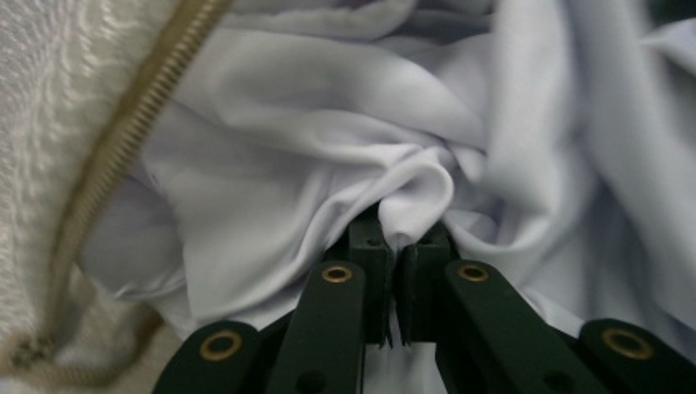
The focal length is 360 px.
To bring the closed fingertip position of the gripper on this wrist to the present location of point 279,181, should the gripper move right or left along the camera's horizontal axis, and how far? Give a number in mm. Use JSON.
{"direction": "left", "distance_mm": 29}

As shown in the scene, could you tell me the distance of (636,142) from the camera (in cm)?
8.6

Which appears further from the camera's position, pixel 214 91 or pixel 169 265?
pixel 169 265

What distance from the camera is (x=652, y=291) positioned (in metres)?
0.095

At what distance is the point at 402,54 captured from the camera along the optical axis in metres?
0.098

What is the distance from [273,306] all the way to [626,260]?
0.324 feet

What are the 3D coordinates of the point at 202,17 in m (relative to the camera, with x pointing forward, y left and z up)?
(0.082, 0.034, 0.042)

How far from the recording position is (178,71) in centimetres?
8.5

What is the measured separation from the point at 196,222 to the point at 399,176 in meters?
0.059

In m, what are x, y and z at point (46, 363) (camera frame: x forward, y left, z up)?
(0.104, 0.089, -0.049)

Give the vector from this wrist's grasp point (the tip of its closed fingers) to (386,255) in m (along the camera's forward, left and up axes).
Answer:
(-0.036, 0.001, -0.005)

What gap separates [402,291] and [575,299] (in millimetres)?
54

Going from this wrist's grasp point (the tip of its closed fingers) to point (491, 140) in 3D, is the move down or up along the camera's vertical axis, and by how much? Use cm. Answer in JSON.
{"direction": "up", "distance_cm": 2.2}

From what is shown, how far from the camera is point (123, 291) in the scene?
10.8cm

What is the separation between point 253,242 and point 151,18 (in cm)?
6.0

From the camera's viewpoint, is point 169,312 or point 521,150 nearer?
point 521,150

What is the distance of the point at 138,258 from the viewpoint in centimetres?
10.9

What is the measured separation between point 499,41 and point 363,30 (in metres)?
0.034

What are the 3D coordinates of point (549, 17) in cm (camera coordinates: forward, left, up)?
(8.9, -5.1, 4.5)

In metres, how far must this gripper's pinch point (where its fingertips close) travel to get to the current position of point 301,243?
0.027

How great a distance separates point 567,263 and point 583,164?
2.8cm

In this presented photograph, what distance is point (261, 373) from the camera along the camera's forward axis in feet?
0.178

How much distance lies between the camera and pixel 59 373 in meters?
0.104

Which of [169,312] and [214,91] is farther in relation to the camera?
[169,312]

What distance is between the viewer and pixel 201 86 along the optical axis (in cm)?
9.2
